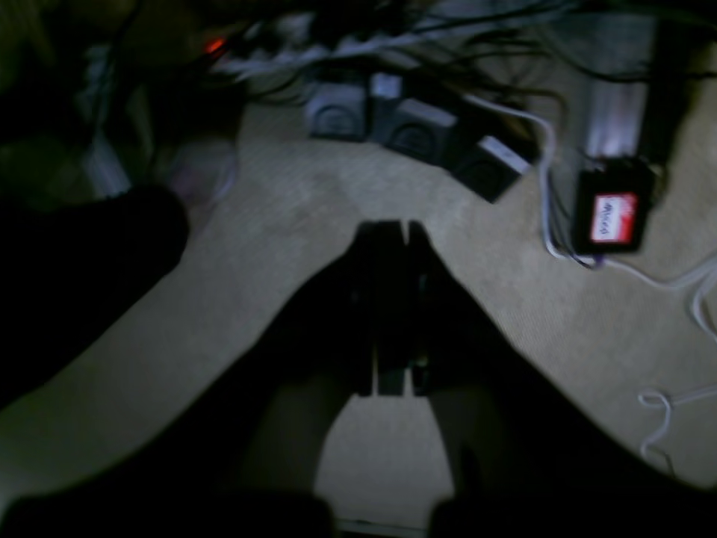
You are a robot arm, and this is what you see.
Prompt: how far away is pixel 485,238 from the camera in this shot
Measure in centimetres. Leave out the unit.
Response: 50.6

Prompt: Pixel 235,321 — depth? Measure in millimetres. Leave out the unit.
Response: 647

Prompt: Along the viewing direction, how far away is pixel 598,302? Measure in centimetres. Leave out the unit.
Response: 52.3

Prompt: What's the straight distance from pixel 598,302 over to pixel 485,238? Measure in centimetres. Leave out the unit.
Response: 18.3

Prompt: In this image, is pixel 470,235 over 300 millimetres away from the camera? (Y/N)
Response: Y.

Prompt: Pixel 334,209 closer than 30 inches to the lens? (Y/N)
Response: Y.

